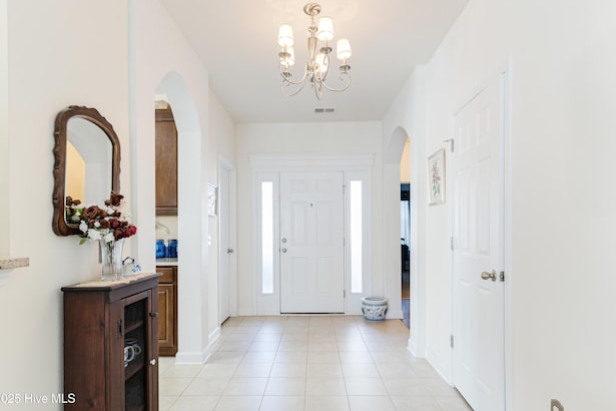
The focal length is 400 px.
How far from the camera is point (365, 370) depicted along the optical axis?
11.7 ft

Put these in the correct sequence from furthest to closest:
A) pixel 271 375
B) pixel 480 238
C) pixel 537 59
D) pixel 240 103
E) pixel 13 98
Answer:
pixel 240 103, pixel 271 375, pixel 480 238, pixel 537 59, pixel 13 98

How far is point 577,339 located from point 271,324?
163 inches

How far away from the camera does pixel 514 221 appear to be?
2.13 metres

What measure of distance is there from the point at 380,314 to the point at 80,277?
167 inches

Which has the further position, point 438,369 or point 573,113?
point 438,369

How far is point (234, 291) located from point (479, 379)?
3.81 meters

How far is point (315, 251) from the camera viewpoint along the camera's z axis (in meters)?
5.94

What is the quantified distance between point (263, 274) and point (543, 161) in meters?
4.61

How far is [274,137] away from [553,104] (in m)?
4.48

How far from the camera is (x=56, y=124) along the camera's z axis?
1.65 m

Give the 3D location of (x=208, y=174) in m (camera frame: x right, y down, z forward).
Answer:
(-1.05, -0.32, 4.24)

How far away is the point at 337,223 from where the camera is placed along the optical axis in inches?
234

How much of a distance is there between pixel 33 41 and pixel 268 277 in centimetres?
475

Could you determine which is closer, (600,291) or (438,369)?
(600,291)

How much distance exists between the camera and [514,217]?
2.13m

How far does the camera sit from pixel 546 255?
72.1 inches

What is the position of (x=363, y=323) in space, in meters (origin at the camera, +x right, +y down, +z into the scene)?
(0.73, 1.56, 5.35)

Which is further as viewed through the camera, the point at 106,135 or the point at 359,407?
the point at 359,407

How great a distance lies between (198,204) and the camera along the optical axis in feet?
12.2

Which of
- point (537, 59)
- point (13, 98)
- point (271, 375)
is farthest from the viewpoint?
point (271, 375)

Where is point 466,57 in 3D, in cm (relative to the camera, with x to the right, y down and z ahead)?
(112, -104, 285)

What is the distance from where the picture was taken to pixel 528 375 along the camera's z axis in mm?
2015
